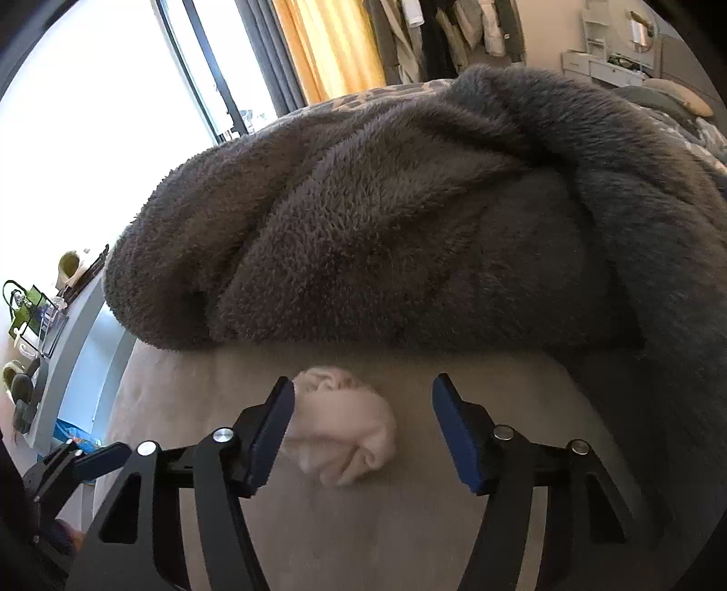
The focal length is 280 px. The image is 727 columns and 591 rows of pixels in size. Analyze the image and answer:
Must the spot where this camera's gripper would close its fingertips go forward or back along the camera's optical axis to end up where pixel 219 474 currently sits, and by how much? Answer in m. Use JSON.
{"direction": "back", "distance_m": 0.073}

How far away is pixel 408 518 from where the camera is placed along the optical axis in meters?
0.119

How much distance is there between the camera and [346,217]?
4.68 inches

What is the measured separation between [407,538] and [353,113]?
0.271 metres

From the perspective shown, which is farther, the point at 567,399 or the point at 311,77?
the point at 311,77

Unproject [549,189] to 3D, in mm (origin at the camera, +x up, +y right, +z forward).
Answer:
(61, 96, 111)

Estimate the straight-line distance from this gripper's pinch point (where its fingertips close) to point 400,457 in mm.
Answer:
55

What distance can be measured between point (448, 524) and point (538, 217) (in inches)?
6.49

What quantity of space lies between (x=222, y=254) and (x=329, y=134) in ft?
0.339

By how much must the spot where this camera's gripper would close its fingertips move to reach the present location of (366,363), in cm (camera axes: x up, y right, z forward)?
(-0.1, 0.1, 5.6)

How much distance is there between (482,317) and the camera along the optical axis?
0.427 ft

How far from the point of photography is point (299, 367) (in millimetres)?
193

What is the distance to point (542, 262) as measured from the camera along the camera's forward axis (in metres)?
0.113

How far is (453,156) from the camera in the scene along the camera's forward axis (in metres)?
0.122

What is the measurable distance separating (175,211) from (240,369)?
0.128 metres

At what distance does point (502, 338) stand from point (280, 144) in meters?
0.178

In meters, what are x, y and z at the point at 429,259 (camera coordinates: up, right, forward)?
(0.022, 0.030, 0.124)

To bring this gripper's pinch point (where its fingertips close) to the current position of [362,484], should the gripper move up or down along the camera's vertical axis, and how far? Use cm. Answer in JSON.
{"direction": "down", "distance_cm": 6.4}

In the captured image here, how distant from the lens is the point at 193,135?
1454 millimetres

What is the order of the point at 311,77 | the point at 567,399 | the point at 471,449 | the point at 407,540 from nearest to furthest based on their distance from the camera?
the point at 471,449, the point at 407,540, the point at 567,399, the point at 311,77

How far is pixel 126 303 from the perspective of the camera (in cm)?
15.1

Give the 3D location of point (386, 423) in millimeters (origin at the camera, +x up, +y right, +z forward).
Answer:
(-54, 11, 123)

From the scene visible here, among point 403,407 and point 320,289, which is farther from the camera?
point 403,407

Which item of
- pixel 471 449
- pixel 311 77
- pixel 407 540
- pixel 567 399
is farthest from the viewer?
pixel 311 77

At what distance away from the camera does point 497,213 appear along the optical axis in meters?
0.120

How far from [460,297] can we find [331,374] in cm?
7.2

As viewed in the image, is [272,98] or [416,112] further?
[272,98]
